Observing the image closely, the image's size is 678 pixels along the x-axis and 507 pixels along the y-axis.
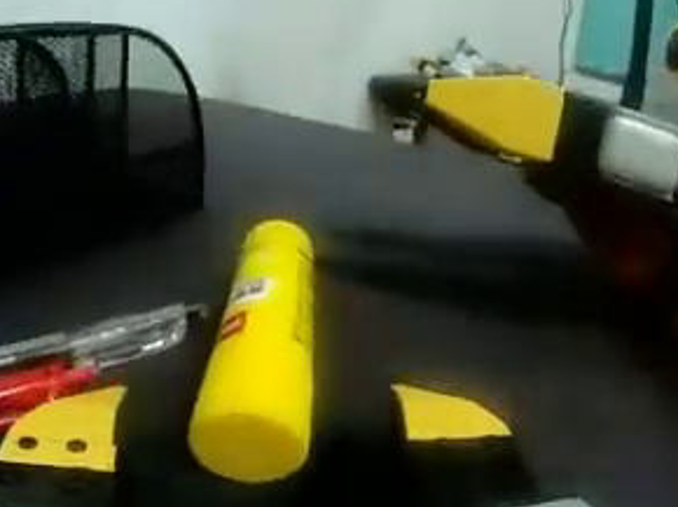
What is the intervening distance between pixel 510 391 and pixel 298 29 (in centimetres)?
83.8

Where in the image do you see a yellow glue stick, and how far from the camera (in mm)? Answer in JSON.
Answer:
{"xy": [260, 349], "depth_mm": 126}

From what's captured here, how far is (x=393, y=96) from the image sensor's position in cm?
117.9

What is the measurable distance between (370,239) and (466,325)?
8.5cm

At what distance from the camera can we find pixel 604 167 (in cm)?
15.2

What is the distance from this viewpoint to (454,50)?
4.986 feet

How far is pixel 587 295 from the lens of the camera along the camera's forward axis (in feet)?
0.77

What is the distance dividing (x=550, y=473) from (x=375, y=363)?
0.07m

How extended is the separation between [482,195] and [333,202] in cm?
13.1

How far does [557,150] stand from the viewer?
0.509 feet

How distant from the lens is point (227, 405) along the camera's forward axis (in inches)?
4.27

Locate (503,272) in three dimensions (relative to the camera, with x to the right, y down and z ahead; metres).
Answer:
(0.086, 0.012, 0.249)

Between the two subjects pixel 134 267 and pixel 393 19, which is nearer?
pixel 134 267

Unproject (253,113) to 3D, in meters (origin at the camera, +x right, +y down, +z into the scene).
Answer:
(-0.096, -0.160, 0.543)

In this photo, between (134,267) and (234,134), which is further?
(234,134)

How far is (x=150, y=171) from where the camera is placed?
0.799 ft

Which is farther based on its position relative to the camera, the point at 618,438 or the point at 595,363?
the point at 595,363

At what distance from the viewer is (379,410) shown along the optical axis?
148 mm
